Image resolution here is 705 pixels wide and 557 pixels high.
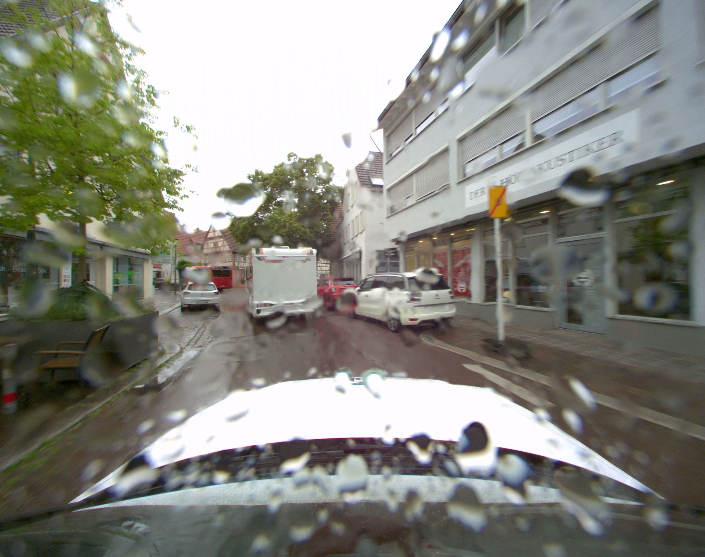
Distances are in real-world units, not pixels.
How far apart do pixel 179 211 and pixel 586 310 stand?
9.81 meters

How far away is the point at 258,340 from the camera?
841 centimetres

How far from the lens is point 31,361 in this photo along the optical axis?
3.23 m

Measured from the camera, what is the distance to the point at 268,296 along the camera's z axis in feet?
28.5

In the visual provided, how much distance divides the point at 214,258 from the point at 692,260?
156 ft

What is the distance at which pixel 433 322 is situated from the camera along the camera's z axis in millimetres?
7919

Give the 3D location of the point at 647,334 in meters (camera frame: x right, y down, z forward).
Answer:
(5.62, 1.10, 5.12)

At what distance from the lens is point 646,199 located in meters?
5.19

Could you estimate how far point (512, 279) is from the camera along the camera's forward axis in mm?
7893

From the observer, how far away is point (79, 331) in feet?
12.8

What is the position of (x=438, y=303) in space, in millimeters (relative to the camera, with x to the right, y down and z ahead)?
(2177, 714, 7050)

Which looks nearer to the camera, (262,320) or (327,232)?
(262,320)

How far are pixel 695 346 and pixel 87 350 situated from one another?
9.95m

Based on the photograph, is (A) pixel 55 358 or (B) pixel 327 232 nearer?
(A) pixel 55 358

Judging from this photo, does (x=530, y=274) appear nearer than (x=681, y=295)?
No

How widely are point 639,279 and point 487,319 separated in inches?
288

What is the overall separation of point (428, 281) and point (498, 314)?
299 cm

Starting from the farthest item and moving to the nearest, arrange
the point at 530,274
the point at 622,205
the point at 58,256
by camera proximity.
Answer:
the point at 58,256 → the point at 530,274 → the point at 622,205

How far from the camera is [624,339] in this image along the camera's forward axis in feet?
17.8

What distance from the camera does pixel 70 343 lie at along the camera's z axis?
3830mm

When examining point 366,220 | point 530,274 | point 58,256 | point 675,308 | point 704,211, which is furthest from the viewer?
point 366,220

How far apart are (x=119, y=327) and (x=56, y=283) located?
33.4ft

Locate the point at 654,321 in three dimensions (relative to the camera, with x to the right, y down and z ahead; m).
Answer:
(5.66, 0.84, 5.02)
